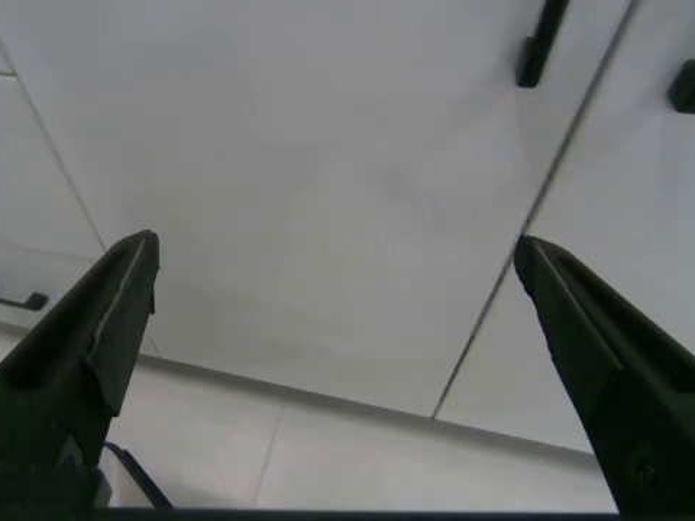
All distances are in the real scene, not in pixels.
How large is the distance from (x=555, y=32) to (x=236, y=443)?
563 mm

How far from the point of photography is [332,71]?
28.5 centimetres

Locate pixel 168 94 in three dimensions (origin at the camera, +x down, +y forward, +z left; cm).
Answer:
(-11.3, 31.4, 12.2)

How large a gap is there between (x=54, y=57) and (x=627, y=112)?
36.0 centimetres

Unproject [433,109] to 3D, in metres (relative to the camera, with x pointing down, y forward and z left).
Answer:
(-0.092, 0.296, -0.052)

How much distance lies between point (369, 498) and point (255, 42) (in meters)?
0.52

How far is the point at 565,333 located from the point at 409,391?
46.6 centimetres

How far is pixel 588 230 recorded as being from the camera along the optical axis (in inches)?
13.61

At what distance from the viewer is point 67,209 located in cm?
42.5

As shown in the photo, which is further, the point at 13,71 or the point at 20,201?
the point at 20,201

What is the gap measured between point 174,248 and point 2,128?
17.1 centimetres

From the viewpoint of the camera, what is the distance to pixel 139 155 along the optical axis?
36.0 centimetres

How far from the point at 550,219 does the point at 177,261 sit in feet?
1.08

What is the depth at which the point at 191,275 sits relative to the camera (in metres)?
0.47

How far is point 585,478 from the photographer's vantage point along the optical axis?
1.952 ft

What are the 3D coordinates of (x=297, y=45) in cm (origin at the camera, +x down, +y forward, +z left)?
(-12.6, 27.6, 3.0)

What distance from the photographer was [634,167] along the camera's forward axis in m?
0.30

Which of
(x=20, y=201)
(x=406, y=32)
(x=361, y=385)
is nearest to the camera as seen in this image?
(x=406, y=32)

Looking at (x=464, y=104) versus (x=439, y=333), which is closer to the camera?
(x=464, y=104)

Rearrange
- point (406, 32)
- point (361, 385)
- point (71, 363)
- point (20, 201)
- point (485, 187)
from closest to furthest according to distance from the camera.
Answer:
point (71, 363), point (406, 32), point (485, 187), point (20, 201), point (361, 385)

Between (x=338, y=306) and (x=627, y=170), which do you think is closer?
(x=627, y=170)

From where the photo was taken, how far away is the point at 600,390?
9.3 centimetres

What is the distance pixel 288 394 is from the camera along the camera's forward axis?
0.64 meters
